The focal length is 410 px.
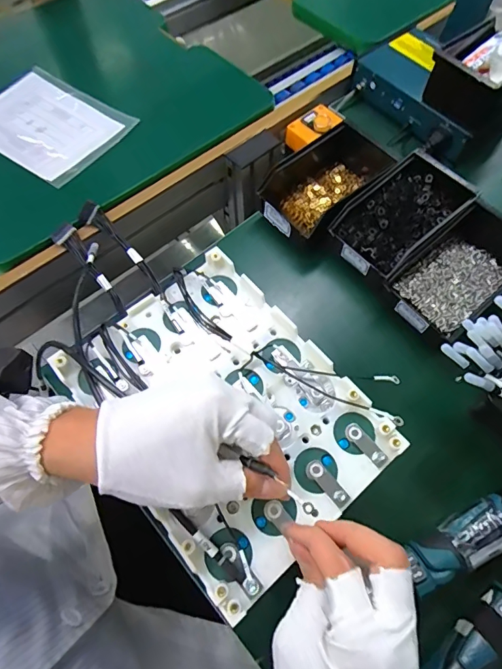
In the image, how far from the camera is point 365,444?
1.058ft

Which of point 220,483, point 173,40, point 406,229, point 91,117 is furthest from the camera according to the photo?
point 173,40

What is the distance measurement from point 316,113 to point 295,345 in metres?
0.433

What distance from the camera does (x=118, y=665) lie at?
0.369 metres

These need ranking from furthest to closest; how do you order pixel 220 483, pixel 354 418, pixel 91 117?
pixel 91 117 > pixel 354 418 > pixel 220 483

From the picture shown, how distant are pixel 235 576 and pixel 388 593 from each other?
0.100m

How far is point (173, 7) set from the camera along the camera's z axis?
84.1 cm

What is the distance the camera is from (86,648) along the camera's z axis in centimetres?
34.9

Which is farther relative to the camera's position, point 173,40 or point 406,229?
point 173,40

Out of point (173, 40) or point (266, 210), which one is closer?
point (266, 210)

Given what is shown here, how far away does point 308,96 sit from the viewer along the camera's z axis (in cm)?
66.4

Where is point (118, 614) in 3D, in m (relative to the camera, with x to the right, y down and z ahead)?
(-0.136, 0.287, 0.433)

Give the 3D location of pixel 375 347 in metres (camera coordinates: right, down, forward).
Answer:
(0.168, 0.017, 0.554)

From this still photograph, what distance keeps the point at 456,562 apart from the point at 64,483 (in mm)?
349

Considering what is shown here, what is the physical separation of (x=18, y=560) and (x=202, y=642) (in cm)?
22.7

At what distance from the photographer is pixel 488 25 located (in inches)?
23.38

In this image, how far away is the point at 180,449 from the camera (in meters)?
0.245

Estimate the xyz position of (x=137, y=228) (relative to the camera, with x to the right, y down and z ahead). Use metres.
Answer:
(-0.164, -0.155, 0.597)

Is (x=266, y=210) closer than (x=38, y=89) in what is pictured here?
Yes

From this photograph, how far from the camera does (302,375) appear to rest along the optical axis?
0.343 metres

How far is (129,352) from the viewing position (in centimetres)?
35.3

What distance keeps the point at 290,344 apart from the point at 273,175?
11.76 inches

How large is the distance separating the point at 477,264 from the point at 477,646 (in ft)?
1.317
